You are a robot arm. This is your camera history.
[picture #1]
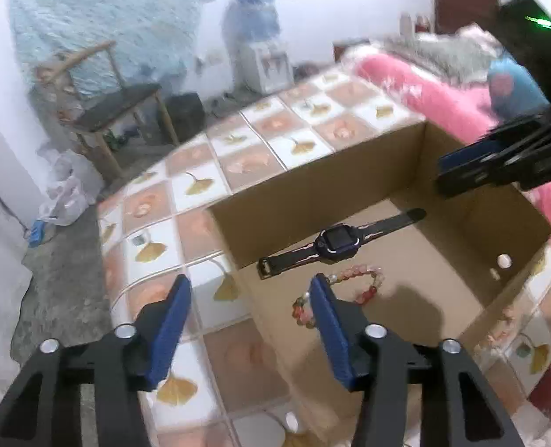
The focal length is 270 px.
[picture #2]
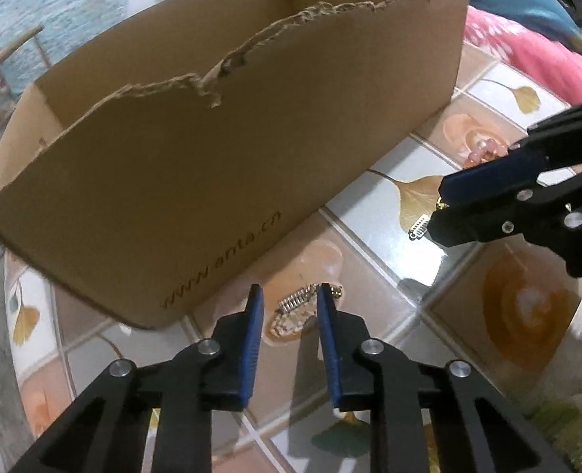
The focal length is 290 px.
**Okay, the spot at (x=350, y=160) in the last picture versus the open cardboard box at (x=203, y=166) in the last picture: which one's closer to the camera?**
the open cardboard box at (x=203, y=166) in the last picture

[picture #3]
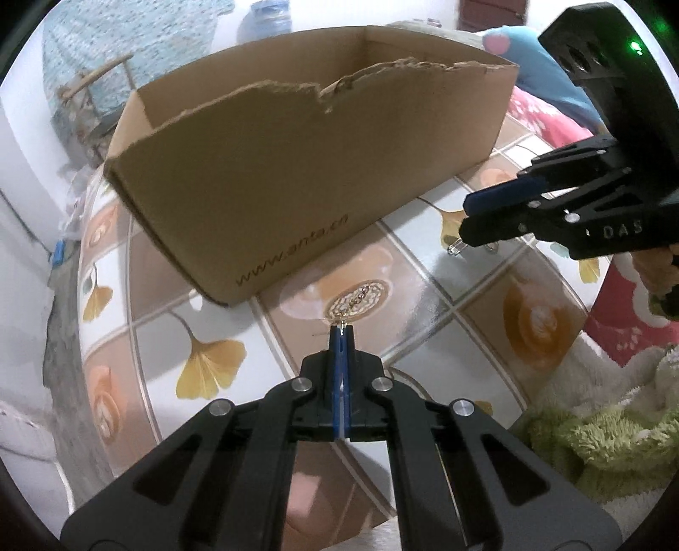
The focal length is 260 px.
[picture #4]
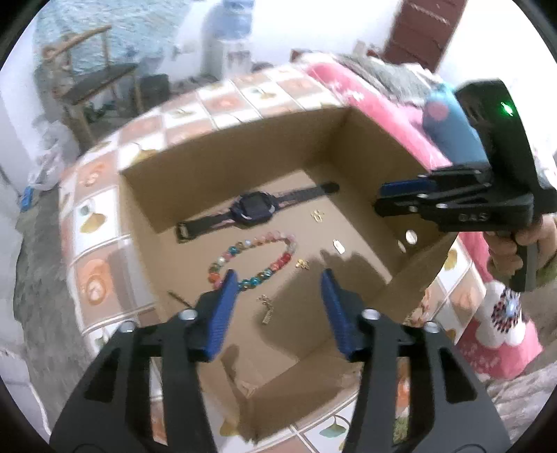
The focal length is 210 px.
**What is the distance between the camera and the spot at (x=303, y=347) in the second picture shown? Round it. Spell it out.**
thirteen centimetres

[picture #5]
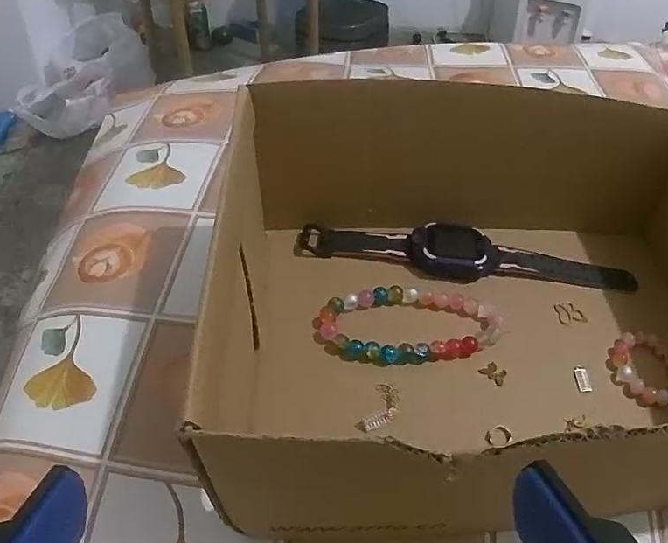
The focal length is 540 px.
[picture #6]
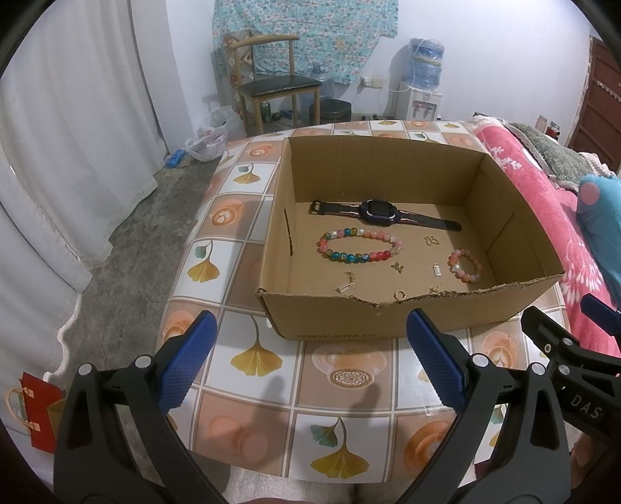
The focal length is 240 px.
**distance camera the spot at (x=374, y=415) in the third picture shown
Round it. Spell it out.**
seven centimetres

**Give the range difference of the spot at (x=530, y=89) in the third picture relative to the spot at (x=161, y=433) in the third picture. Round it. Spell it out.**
twenty-four centimetres

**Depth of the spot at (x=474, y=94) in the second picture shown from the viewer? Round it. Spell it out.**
twenty-one centimetres

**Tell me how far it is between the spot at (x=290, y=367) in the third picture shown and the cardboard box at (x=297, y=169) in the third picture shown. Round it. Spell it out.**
ten centimetres

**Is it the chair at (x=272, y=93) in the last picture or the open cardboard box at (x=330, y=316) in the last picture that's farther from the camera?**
the chair

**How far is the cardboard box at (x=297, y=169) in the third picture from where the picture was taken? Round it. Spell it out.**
ten centimetres

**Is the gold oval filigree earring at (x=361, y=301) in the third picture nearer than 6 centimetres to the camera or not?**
no

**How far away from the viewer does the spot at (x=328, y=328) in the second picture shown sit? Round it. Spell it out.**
nine centimetres

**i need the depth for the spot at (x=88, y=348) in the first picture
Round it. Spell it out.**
six centimetres

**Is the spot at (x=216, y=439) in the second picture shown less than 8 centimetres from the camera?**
no

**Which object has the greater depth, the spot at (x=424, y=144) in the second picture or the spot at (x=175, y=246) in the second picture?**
the spot at (x=424, y=144) in the second picture

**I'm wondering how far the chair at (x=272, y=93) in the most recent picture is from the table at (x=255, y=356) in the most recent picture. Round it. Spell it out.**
one hundred eighteen centimetres

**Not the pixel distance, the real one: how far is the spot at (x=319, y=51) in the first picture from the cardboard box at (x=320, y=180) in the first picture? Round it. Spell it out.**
one hundred ninety-seven centimetres

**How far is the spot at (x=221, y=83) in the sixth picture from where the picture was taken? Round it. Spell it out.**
one hundred forty-one centimetres

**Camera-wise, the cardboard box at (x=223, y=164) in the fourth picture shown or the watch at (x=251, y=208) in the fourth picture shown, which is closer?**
the cardboard box

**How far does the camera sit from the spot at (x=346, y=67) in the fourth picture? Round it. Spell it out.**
fifty-five centimetres

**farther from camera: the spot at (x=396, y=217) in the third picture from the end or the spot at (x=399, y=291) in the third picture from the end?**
the spot at (x=396, y=217) in the third picture from the end

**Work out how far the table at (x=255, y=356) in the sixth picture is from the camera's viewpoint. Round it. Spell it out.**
twenty-two centimetres

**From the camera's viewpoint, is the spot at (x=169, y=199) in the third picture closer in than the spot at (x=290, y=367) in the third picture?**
yes

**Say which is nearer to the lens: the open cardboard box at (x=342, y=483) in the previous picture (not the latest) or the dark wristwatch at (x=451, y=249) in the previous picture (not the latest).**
the open cardboard box

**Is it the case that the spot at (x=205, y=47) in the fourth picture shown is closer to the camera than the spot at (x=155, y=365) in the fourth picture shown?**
no

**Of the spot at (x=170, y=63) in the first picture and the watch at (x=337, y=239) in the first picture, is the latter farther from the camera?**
no

